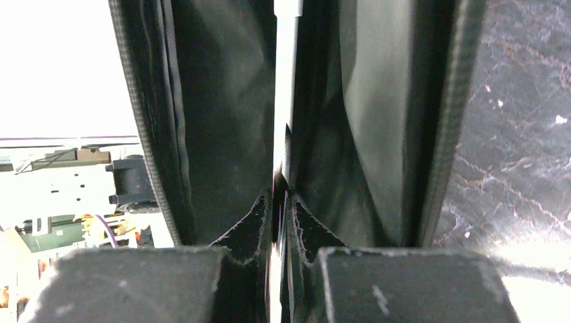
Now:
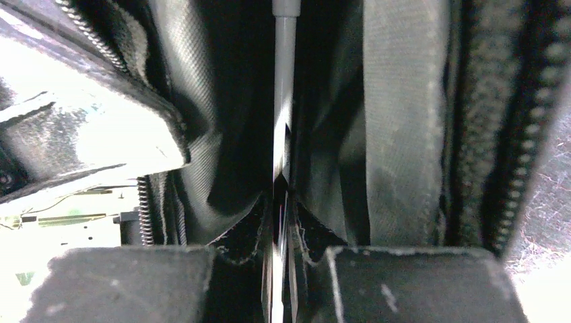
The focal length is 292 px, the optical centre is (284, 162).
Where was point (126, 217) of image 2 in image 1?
[120, 165]
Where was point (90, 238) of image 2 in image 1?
[82, 186]
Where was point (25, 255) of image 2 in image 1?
[14, 204]
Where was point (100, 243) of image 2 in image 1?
[93, 193]
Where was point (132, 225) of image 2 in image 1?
[126, 173]
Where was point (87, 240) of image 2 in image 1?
[80, 188]
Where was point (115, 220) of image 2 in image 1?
[107, 168]
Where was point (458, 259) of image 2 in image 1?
on the gripper
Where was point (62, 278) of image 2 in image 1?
on the gripper
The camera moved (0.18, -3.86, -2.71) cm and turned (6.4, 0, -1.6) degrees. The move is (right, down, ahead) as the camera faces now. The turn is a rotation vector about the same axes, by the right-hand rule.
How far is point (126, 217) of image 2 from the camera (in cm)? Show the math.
Match in image 1: (120, 165)
Lens distortion: small
Corrected for the turn = (120, 165) rotated by (-6.4, 0, 1.6) degrees = (118, 193)
Shift in y = 193 - 217 = -24 px
Pixels from centre = 193 - 162 = 31 px
Depth = (focal length * move down - pixels from centre * move ahead) / shift = (292 * (-3.86) - 31 * (-2.71)) / (-24) = (-1127.12 - (-84.01)) / (-24) = -1043.11 / (-24) = 43.5 cm
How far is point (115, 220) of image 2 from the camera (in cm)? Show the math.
Match in image 1: (107, 168)
Lens distortion: small
Corrected for the turn = (107, 168) rotated by (-6.4, 0, 1.6) degrees = (105, 196)
Shift in y = 196 - 220 = -24 px
Pixels from centre = 196 - 162 = 34 px
Depth = (focal length * move down - pixels from centre * move ahead) / shift = (292 * (-3.86) - 34 * (-2.71)) / (-24) = (-1127.12 - (-92.14)) / (-24) = -1034.98 / (-24) = 43.1 cm
